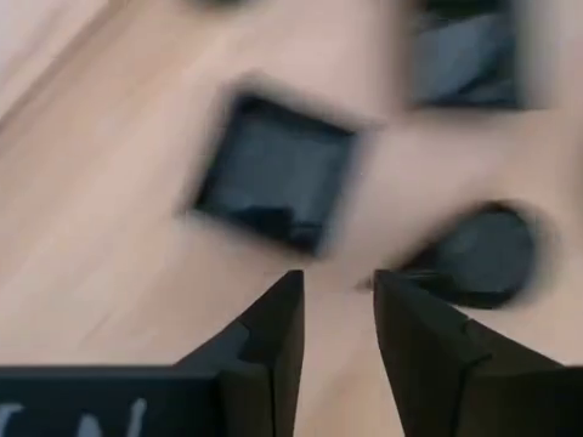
Relative to the teardrop, is steering to the left a move away from or toward it?
A: toward
B: away from
=> B
If the teardrop gets towed away from the middle of the image, which side goes last, left or right?
A: right
B: left
=> B
